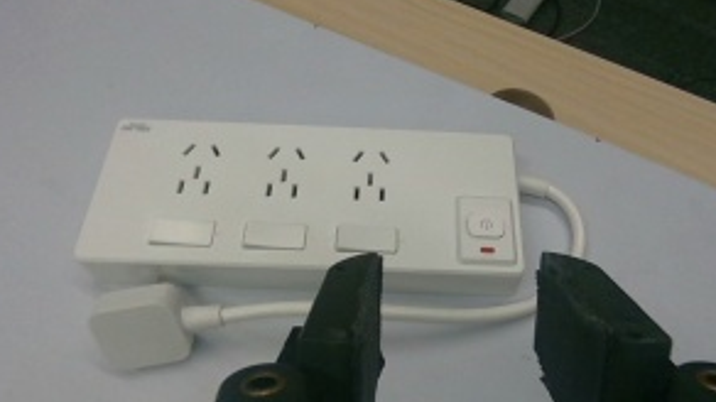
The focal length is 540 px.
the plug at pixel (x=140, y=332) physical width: 1.4 inches.
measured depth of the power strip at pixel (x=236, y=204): 10.4 inches.
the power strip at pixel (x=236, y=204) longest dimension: 8.3 inches.
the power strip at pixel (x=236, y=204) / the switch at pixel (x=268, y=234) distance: 1.0 inches.
